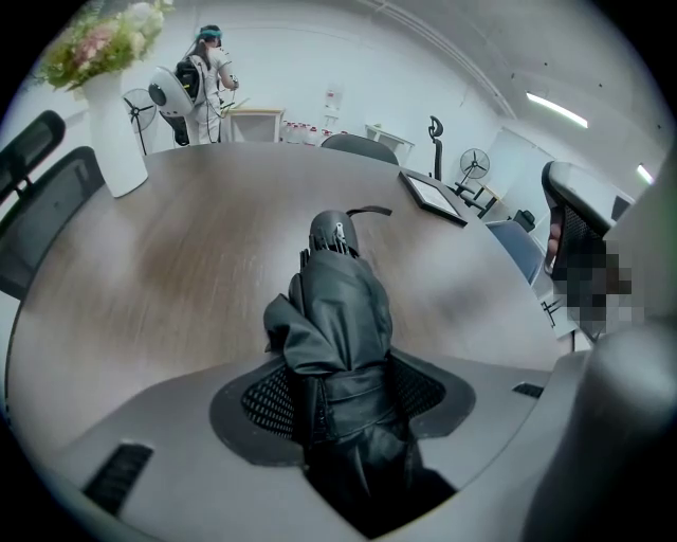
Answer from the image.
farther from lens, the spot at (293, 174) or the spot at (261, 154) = The spot at (261, 154).
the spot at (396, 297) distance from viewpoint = 157 millimetres.
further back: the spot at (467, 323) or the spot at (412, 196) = The spot at (412, 196).
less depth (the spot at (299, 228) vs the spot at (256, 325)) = The spot at (256, 325).
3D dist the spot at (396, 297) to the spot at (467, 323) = 104 millimetres.
